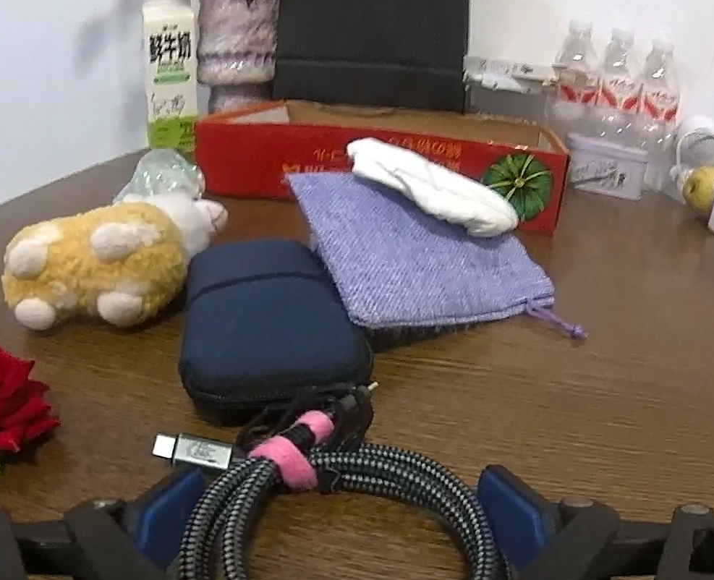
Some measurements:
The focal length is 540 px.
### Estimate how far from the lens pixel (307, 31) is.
66.6 centimetres

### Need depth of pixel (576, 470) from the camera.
18.1 centimetres

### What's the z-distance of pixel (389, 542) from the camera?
14.8 centimetres

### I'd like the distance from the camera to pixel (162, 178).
35.3 centimetres

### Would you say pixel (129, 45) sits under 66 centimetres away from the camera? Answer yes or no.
No

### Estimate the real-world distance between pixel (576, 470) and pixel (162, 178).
31.2 centimetres

